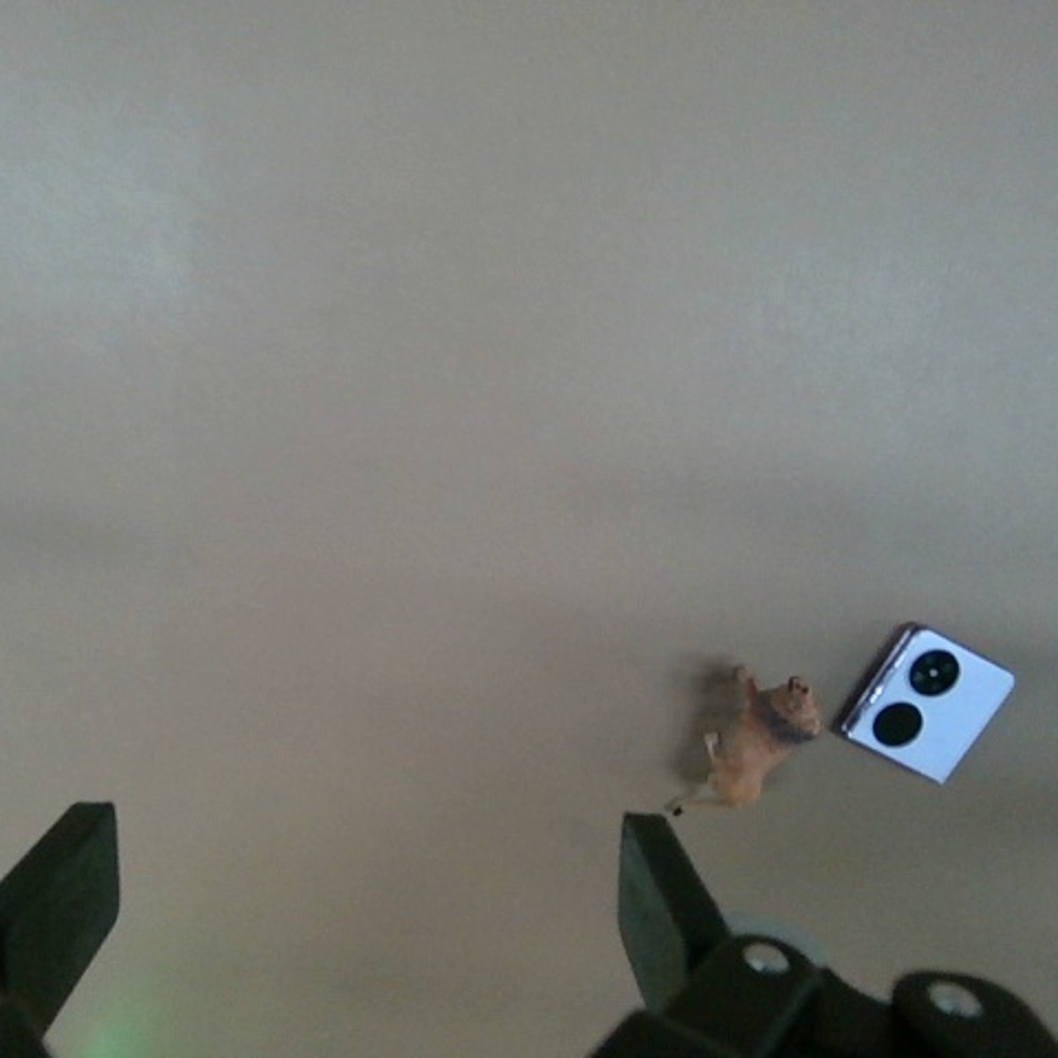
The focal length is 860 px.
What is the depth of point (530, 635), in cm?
54.7
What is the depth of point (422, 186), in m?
0.487
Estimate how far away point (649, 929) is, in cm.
13.3
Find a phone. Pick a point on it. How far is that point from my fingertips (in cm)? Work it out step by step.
Where the fingertips would meet: at (369, 861), depth: about 16.4 cm
Phone: at (929, 695), depth: about 53.8 cm
Forward = object depth - fingertip depth = 53.8 - 16.4 = 37.4 cm
Right of the fingertips: about 33.1 cm
Down from the fingertips: about 3.7 cm
Straight-line distance = sqrt(forward^2 + right^2 + down^2) = sqrt(37.4^2 + 33.1^2 + 3.7^2) = 50.1 cm
